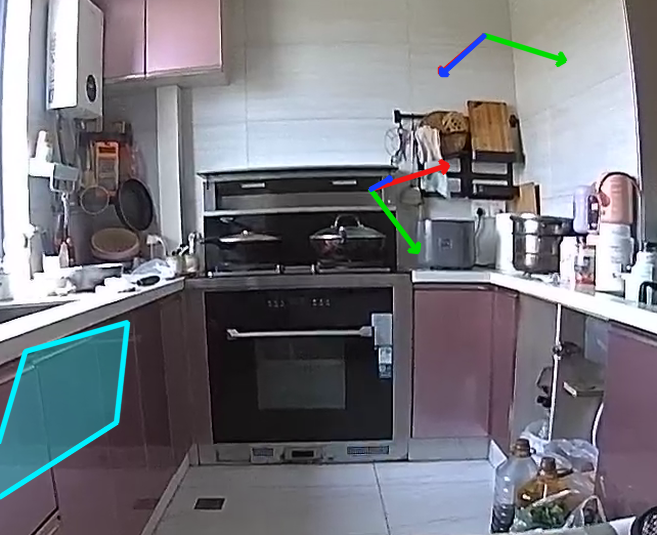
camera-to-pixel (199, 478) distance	2.42 metres
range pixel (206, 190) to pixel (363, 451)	1.42 metres
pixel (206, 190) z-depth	2.98 metres
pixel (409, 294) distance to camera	2.52 metres
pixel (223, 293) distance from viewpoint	2.52 metres
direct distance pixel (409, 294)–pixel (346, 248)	0.34 metres
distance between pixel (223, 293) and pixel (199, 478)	0.76 metres
